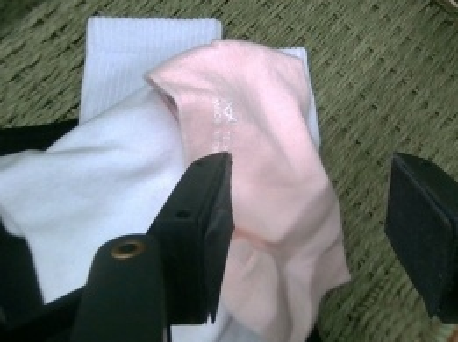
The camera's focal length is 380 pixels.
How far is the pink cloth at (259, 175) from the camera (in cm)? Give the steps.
Actual size ~ 13.6 cm
Endpoints: (215, 42), (311, 327)
Apparent size = sqrt((311 - 215)**2 + (327 - 42)**2) = 301 px
Depth = focal length * actual size / apparent size = 380 * 13.6 / 301 = 17.2 cm
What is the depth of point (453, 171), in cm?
23.2
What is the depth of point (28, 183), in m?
0.156
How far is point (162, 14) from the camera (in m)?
0.213
